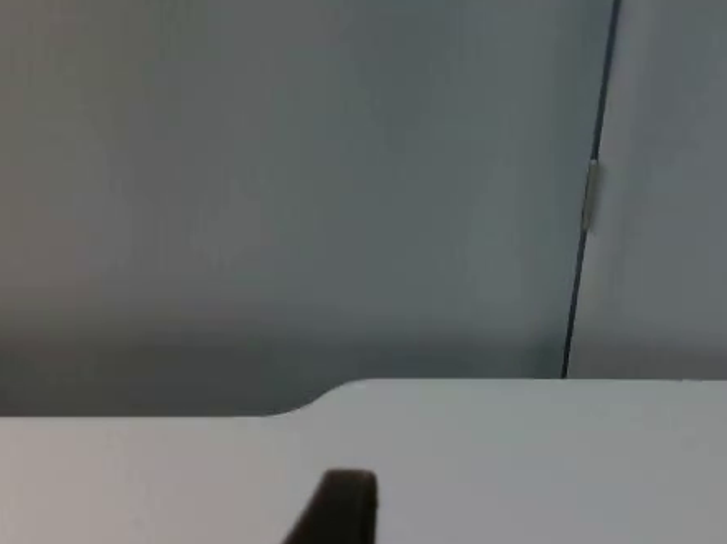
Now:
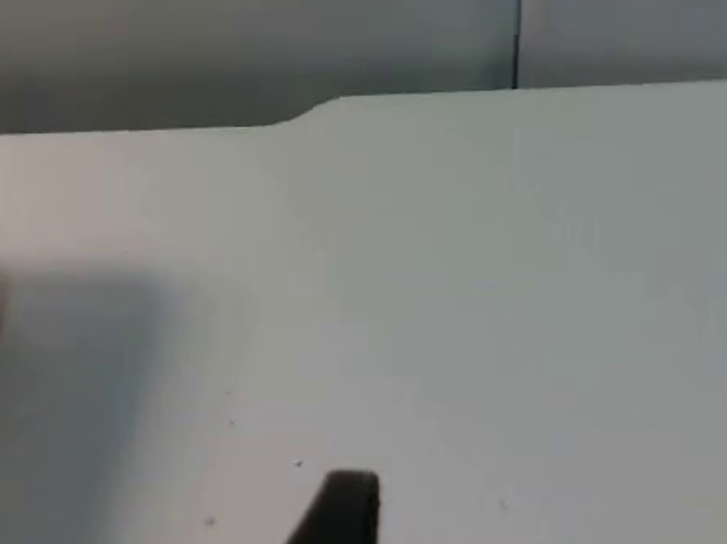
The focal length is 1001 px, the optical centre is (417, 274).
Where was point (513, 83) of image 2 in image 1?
[566, 363]
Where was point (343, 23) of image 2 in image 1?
[371, 296]
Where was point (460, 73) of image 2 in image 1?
[505, 350]
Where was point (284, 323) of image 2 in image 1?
out of view
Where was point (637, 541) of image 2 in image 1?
out of view
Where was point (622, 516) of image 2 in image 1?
out of view
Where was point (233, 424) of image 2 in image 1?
out of view
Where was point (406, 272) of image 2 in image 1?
out of view
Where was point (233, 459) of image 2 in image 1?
out of view
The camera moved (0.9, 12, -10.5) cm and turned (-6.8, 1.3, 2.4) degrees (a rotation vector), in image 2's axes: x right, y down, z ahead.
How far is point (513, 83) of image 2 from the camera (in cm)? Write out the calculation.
Match in image 1: (566, 363)
Lens distortion: small
Without the rotation = (566, 363) rotated by (6.8, -1.3, -2.4) degrees = (544, 238)
Parallax in y = 238 - 83 = 155 px
Pixels from centre = 238 - 274 = -36 px
Depth = (focal length × move down - pixels from centre × move ahead) / parallax = (1001 × 12 - (-36) × (-10.5)) / 155 = (12012 - 378) / 155 = 11634 / 155 = 75.1 cm
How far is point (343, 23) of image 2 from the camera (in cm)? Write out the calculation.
Match in image 1: (371, 296)
Lens distortion: small
Without the rotation = (371, 296) rotated by (6.8, -1.3, -2.4) degrees = (346, 179)
Parallax in y = 179 - 23 = 156 px
Pixels from centre = 179 - 274 = -95 px
Depth = (focal length × move down - pixels from centre × move ahead) / parallax = (1001 × 12 - (-95) × (-10.5)) / 156 = (12012 - 997.5) / 156 = 11014.5 / 156 = 70.6 cm
